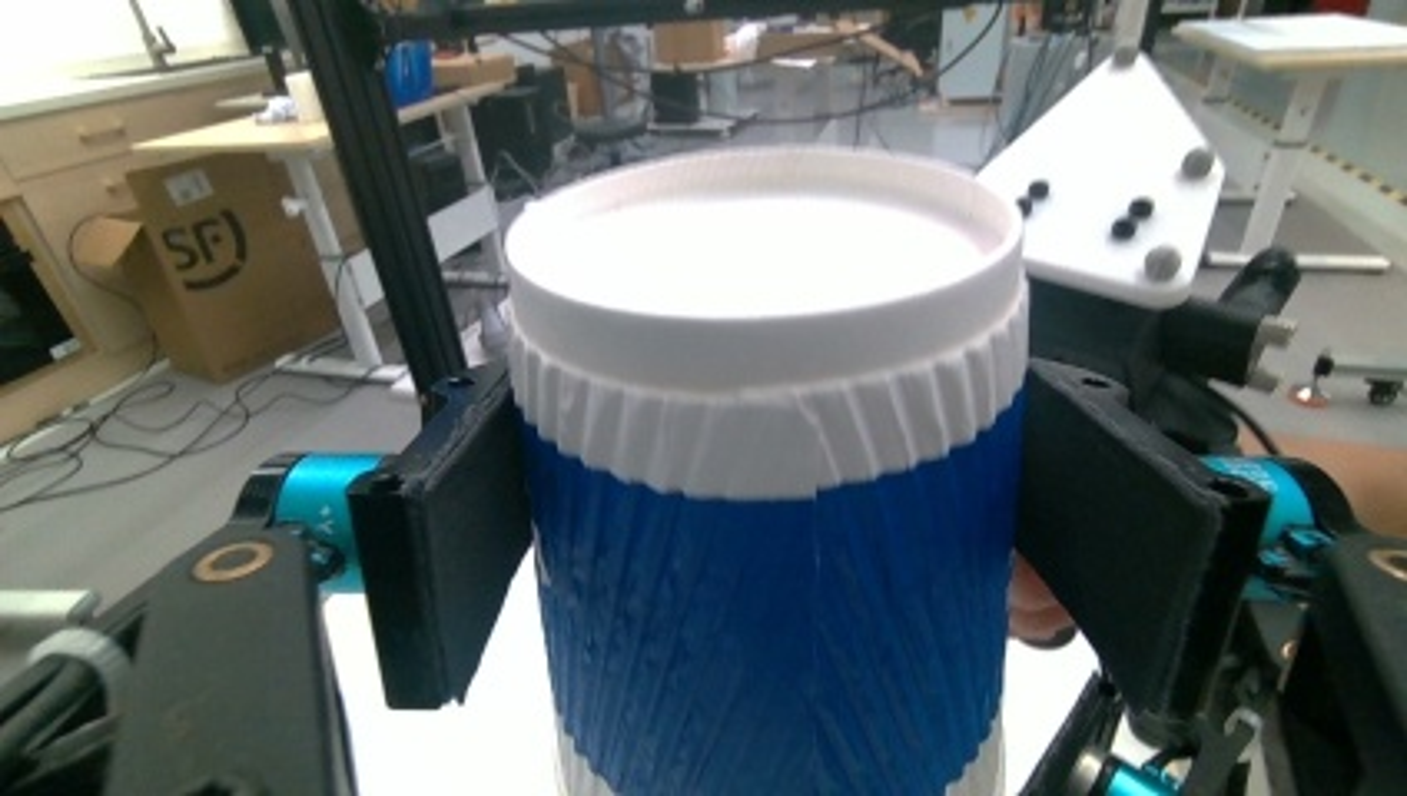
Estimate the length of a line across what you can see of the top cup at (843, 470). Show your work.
True size ≈ 5.5 cm
Edge pixels: (529, 470), (1017, 470)
Apparent size = 1017 − 529 = 488 px
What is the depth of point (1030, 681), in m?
0.447
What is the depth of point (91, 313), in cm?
217.2
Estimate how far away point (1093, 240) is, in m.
0.134
